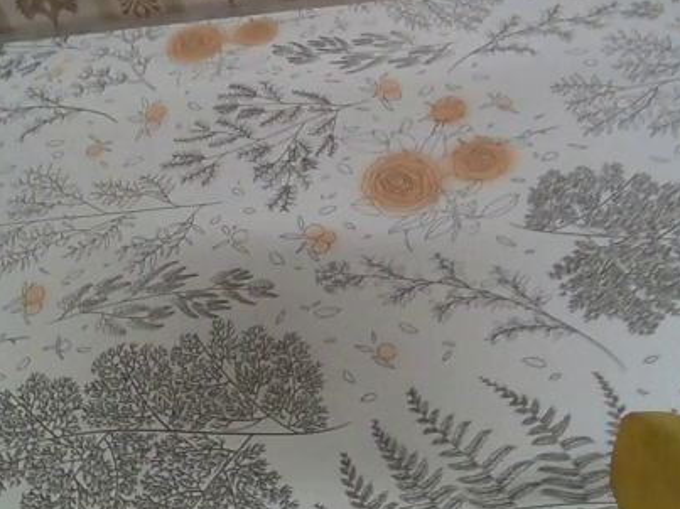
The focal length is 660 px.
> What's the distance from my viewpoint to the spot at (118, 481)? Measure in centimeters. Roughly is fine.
The spot at (118, 481) sits about 26 cm away.
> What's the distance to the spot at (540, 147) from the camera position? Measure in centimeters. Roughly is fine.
Depth: 34 cm.
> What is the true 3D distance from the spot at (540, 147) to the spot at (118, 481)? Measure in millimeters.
Roughly 253 mm in a straight line.
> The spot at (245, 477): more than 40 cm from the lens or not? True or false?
False
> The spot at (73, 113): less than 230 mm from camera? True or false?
False
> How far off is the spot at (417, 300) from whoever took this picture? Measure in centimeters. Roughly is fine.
Close to 30 cm.
